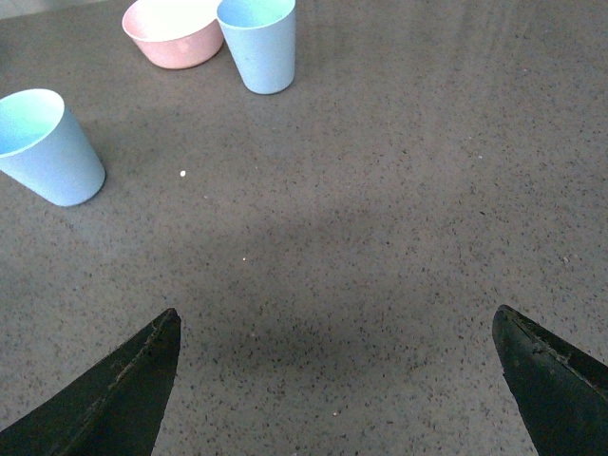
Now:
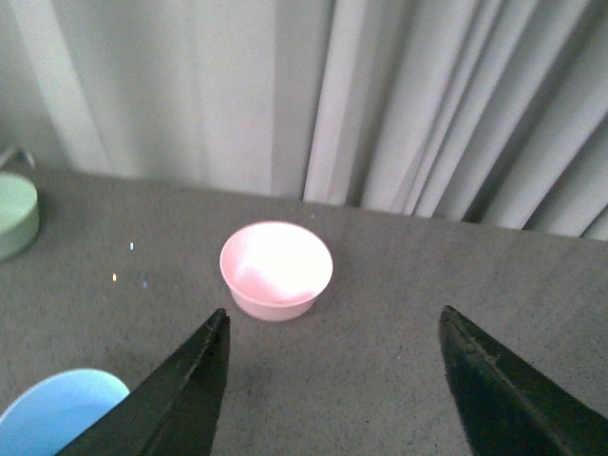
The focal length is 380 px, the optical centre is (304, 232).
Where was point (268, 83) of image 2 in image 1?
out of view
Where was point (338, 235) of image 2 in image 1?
out of view
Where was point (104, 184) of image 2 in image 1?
[15, 22]
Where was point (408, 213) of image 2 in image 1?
out of view
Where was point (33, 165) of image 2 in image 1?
out of view
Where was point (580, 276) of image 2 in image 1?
out of view
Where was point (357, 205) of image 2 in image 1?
out of view
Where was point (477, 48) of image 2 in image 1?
out of view
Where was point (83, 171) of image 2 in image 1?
out of view
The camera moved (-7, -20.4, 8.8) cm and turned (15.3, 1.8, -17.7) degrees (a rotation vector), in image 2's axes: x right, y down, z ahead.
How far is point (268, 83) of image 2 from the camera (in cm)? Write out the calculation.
Same point in image 1: out of view, so can't triangulate
Depth by eye ≈ 43.9 cm
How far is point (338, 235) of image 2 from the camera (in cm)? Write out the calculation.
Same point in image 1: out of view, so can't triangulate
Depth by eye ≈ 51.9 cm
